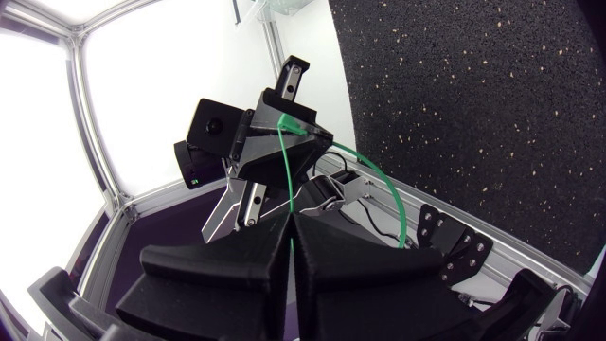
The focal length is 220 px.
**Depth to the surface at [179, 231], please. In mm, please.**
Approximately 1480 mm.

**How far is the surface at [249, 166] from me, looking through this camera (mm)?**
150 mm.

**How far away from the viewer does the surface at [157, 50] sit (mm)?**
Roughly 568 mm from the viewpoint.

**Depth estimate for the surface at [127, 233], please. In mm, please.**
It's roughly 571 mm from the lens.

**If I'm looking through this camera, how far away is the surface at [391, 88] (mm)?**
345 mm from the camera.

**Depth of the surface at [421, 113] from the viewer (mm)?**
Roughly 304 mm.

